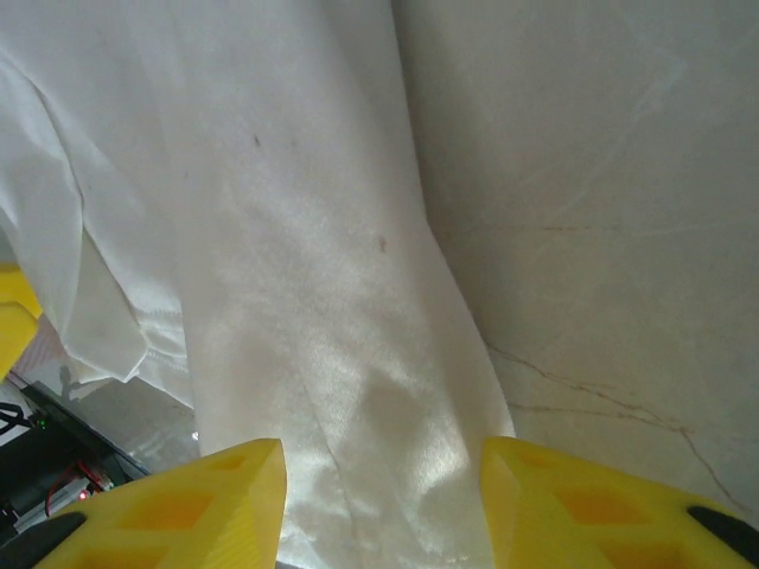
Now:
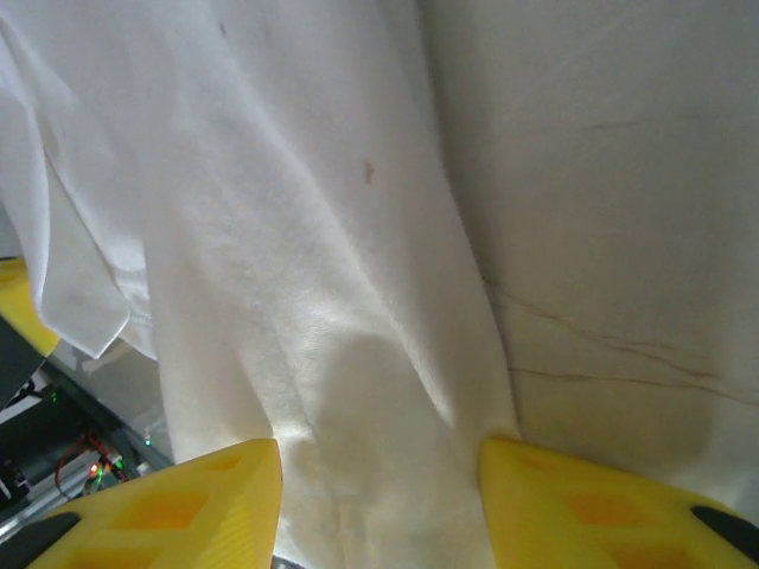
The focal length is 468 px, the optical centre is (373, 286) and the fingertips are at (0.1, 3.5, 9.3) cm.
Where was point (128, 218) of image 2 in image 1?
[152, 265]
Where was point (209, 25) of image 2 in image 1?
[245, 137]
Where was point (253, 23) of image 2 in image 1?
[282, 136]
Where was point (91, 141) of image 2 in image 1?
[119, 197]
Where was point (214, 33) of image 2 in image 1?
[249, 143]
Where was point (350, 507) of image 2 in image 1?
[367, 524]
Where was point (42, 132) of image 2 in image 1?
[75, 186]
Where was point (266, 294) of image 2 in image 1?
[293, 344]
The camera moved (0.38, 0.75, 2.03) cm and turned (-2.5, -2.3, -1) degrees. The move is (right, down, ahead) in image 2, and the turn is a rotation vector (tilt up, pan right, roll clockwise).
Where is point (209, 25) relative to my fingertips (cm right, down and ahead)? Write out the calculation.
Same point in image 1: (245, 137)
Lens distortion: small
With the camera's turn undone = (245, 137) rotated by (2.5, 2.3, 1) degrees = (266, 114)
Parallax in y = 114 - 25 = 89 px
Pixels from centre = 114 - 286 = -172 px
Depth = (focal length * move down - pixels from centre * move ahead) / parallax = (468 * 0.75 - (-172) * 2.03) / 89 = (351 - (-349.16)) / 89 = 700.16 / 89 = 7.9 cm
Right of the camera = (x - centre x) * depth / focal length = (209 - 373) * 7.9 / 468 = -2.8 cm
Down from the camera = (y - centre y) * depth / focal length = (25 - 286) * 7.9 / 468 = -4.4 cm
From the fingertips = (right, down, depth) - fingertips = (-2.8, -4.4, 7.9) - (0.1, 3.5, 9.3) = (-2.9, -7.9, -1.4) cm
Would closing now pinch that exact spot? no
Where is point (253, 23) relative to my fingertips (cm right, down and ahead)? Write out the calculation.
Same point in image 1: (282, 136)
Lens distortion: small
With the camera's turn undone = (282, 136) rotated by (2.5, 2.3, 1) degrees = (303, 113)
Parallax in y = 113 - 23 = 90 px
Pixels from centre = 113 - 286 = -173 px
Depth = (focal length * move down - pixels from centre * move ahead) / parallax = (468 * 0.75 - (-173) * 2.03) / 90 = (351 - (-351.19)) / 90 = 702.19 / 90 = 7.8 cm
Right of the camera = (x - centre x) * depth / focal length = (253 - 373) * 7.8 / 468 = -2.0 cm
Down from the camera = (y - centre y) * depth / focal length = (23 - 286) * 7.8 / 468 = -4.4 cm
From the fingertips = (right, down, depth) - fingertips = (-2.0, -4.4, 7.8) - (0.1, 3.5, 9.3) = (-2.1, -7.9, -1.5) cm
Would closing now pinch that exact spot? no
